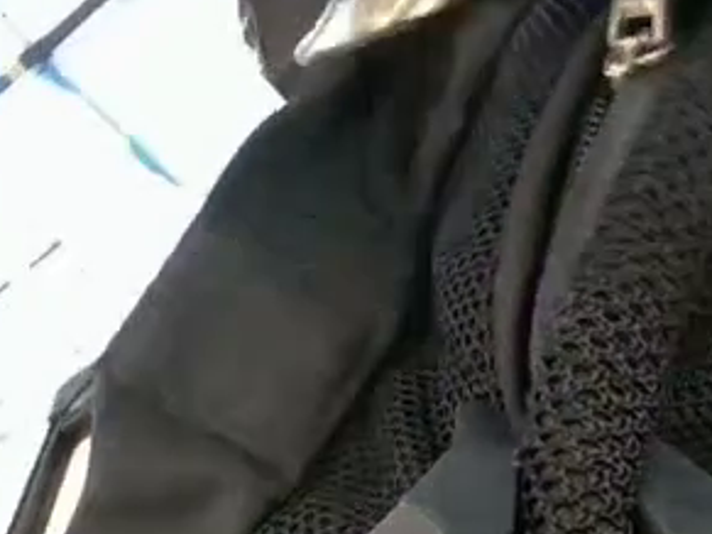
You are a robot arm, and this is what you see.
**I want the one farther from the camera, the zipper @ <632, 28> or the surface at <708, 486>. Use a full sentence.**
Between the zipper @ <632, 28> and the surface at <708, 486>, the one lying at greater depth is the zipper @ <632, 28>.

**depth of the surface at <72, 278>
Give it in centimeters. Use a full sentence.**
The camera sees the surface at <72, 278> at a depth of 356.6 cm.

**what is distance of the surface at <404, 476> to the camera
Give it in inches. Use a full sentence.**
The z-distance from the camera to the surface at <404, 476> is 4.5 in.

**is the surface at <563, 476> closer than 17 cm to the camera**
yes

